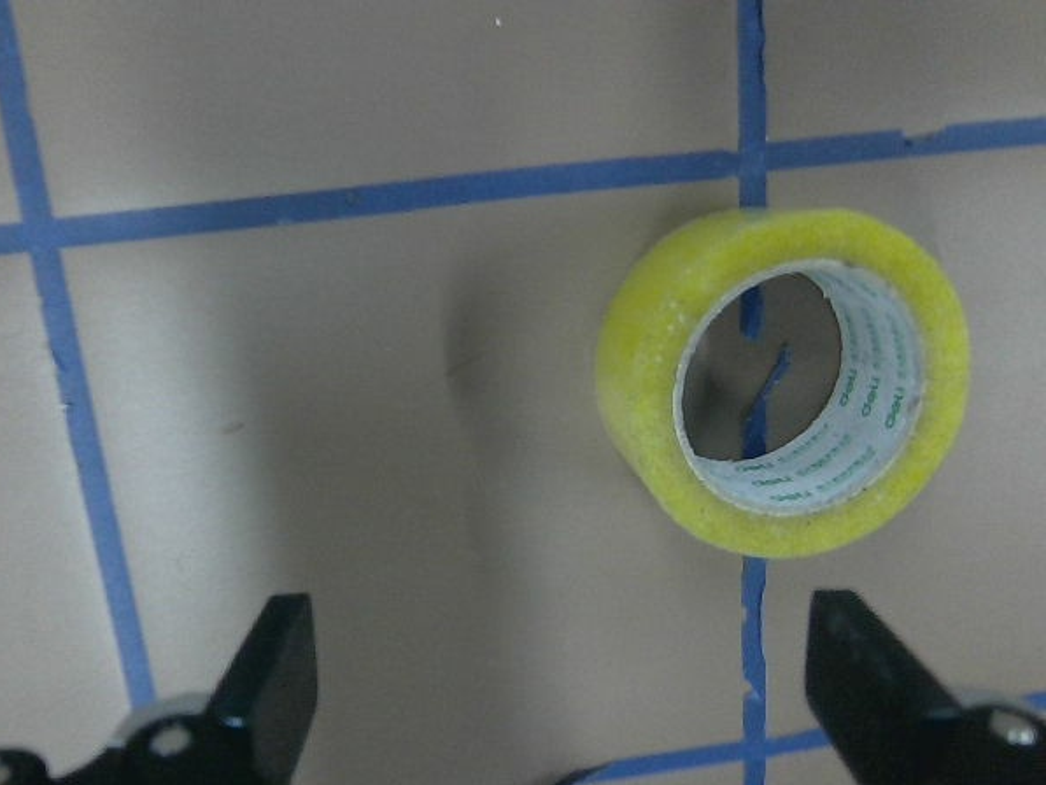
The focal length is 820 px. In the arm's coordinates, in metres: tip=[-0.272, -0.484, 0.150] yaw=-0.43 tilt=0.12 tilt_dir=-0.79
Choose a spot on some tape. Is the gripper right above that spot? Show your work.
Tape: at (822, 491)
Spot straight below the gripper: (495, 429)
Gap right in the picture ≈ 0.105 m
Gap up in the picture ≈ -0.017 m
Picture right, in the arm's axes = (cos(yaw), sin(yaw)) = (cos(-0.43), sin(-0.43)) = (0.909, -0.417)
Picture up, in the arm's axes = (-sin(yaw), cos(yaw)) = (0.417, 0.909)
Move = gap right * picture right + gap up * picture up = 0.105 * (0.909, -0.417) + (-0.017) * (0.417, 0.909) = (0.088, -0.059) m
New position = tip + move = (-0.272, -0.484) + (0.088, -0.059) = (-0.184, -0.543) m
Distance to move = sqrt(0.088^2 + (-0.059)^2) = 0.106 m
Lined up (within 0.02 m)? 0.106 >= 0.02, so no
